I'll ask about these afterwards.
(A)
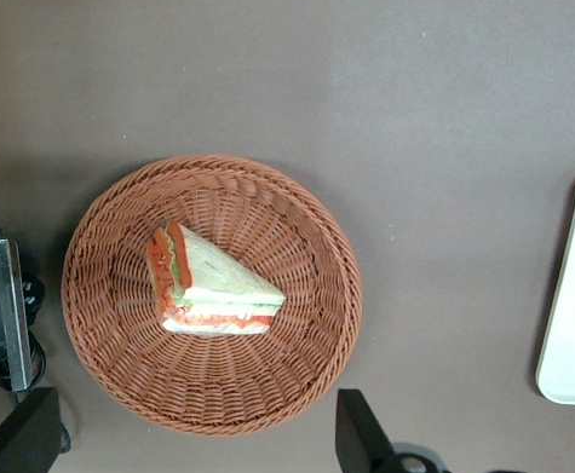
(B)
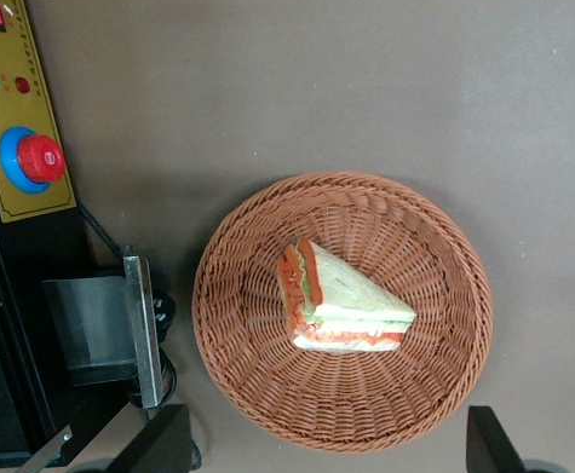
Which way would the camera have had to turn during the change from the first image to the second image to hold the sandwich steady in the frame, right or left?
right
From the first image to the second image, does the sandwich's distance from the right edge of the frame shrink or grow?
shrink
